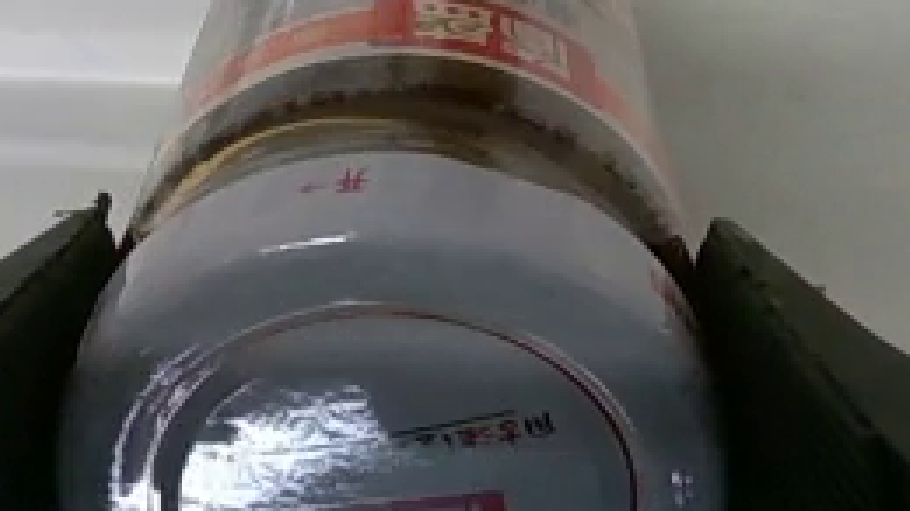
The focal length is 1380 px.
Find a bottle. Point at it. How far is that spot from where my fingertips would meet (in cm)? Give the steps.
Where the fingertips would meet: at (404, 251), depth ≈ 14.9 cm
Bottle: at (386, 446), depth ≈ 11.7 cm
Ahead = object depth - fingertip depth = 11.7 - 14.9 = -3.2 cm
Right of the fingertips ≈ 0.0 cm
Down from the fingertips ≈ 1.3 cm
Total distance = √(ahead² + right² + down²) = √((-3.2)² + 0.0² + 1.3²) = 3.5 cm
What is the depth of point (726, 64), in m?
0.287
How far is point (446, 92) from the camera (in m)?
0.127
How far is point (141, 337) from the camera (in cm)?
11.4
